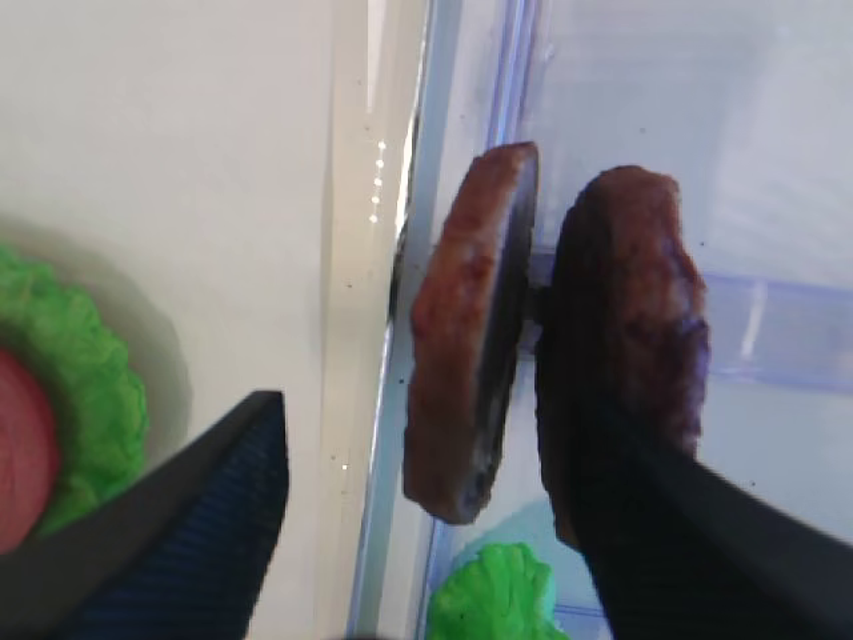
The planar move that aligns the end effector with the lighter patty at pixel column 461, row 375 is 0.6 cm to the right and 1.4 cm up.
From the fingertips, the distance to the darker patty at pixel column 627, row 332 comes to 4.1 cm.
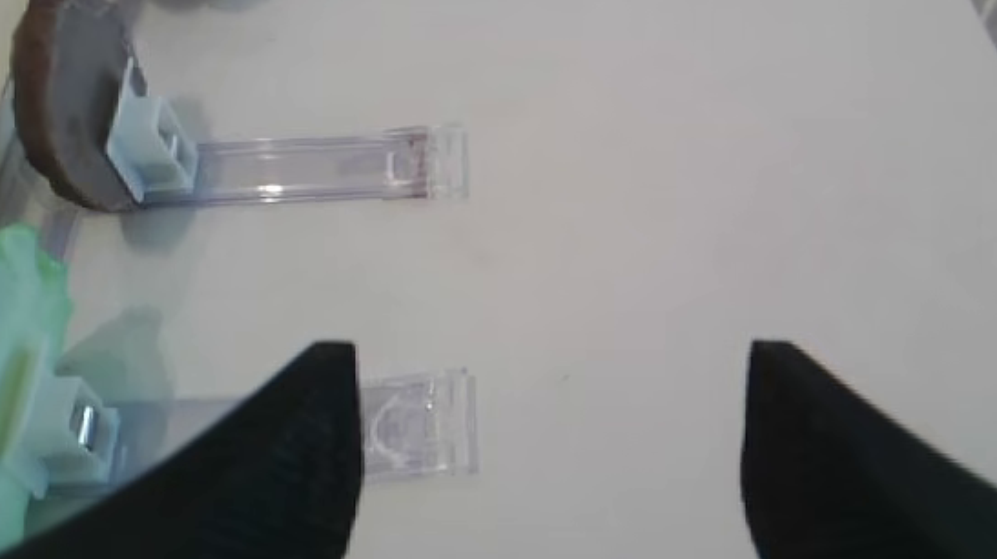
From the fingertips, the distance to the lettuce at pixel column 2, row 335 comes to 23.6 cm.
